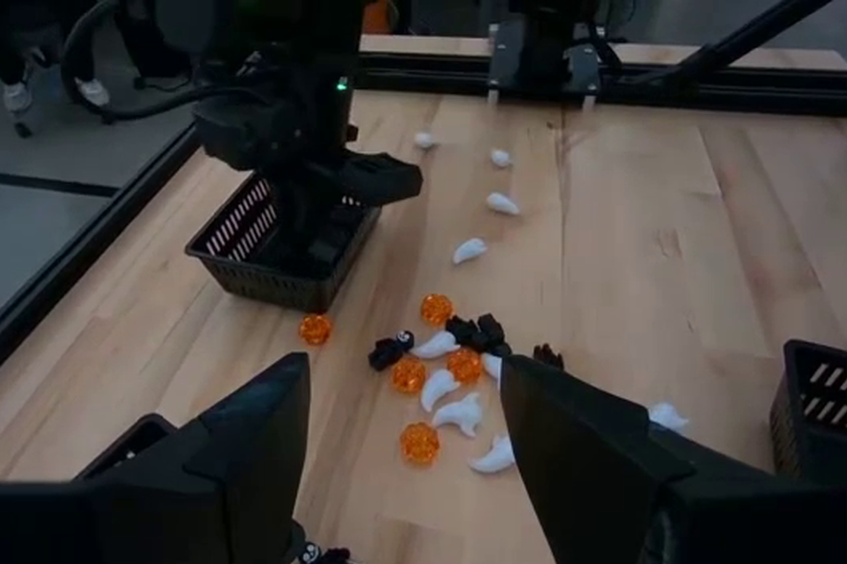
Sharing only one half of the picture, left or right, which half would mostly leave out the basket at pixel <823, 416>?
left
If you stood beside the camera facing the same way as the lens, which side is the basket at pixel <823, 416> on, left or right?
right
